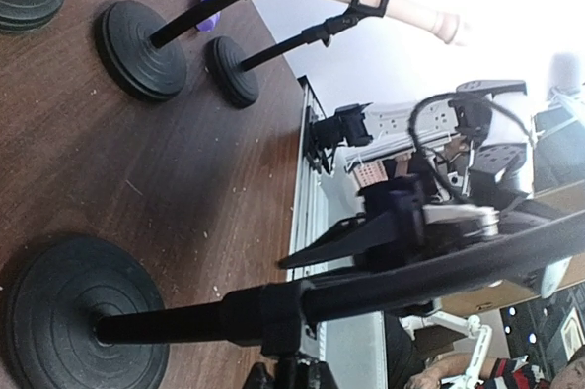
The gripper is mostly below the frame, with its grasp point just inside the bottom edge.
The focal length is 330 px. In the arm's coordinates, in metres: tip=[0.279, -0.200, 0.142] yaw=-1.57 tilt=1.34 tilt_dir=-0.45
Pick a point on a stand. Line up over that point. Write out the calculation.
Stand: at (28, 6)
Going straight down, the gripper lands at: (289, 378)
Gap right in the picture ≈ -0.146 m
Gap up in the picture ≈ 0.182 m
Picture right, in the arm's axes = (cos(yaw), sin(yaw)) = (cos(-1.57), sin(-1.57)) = (0.001, -1.000)
Picture up, in the arm's axes = (-sin(yaw), cos(yaw)) = (1.000, 0.001)
Move = gap right · picture right + gap up · picture up = -0.146 · (0.001, -1.000) + 0.182 · (1.000, 0.001) = (0.182, 0.146) m
Target = tip + move = (0.279, -0.200) + (0.182, 0.146) = (0.461, -0.054) m
Length of the move = √(0.182² + 0.146²) = 0.233 m
Lined up to begin with (within 0.02 m)? 0.233 ≥ 0.02, so no
